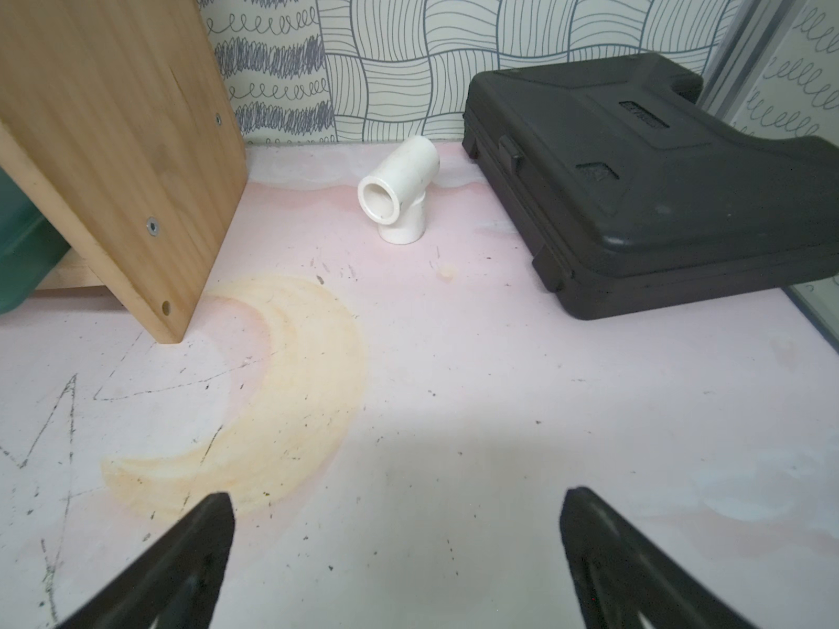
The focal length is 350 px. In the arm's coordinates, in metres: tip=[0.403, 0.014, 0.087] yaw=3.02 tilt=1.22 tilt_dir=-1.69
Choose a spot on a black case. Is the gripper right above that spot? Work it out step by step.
Black case: at (662, 208)
Where the gripper would land: (398, 564)
Gap right in the image ≈ 0.141 m
Gap up in the image ≈ 0.134 m
Image right, in the arm's axes = (cos(yaw), sin(yaw)) = (cos(3.02), sin(3.02)) = (-0.993, 0.121)
Image up, in the arm's axes = (-sin(yaw), cos(yaw)) = (-0.121, -0.993)
Move = gap right * image right + gap up * image up = 0.141 * (-0.993, 0.121) + 0.134 * (-0.121, -0.993) = (-0.156, -0.116) m
Target = tip + move = (0.403, 0.014) + (-0.156, -0.116) = (0.247, -0.102) m
Distance to move = sqrt((-0.156)^2 + (-0.116)^2) = 0.194 m
Lined up (within 0.02 m)? 0.194 >= 0.02, so no
